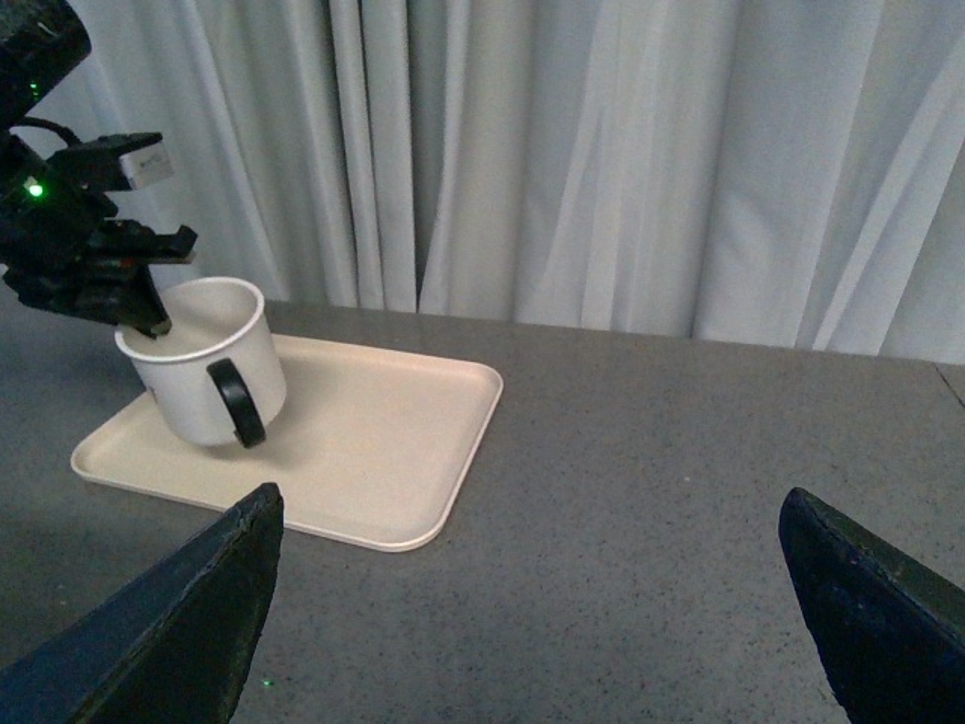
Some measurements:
Width of the mug please. In centimeters, please. 8.7 centimeters
What's the depth to the mug? In centimeters, please. 38.9 centimeters
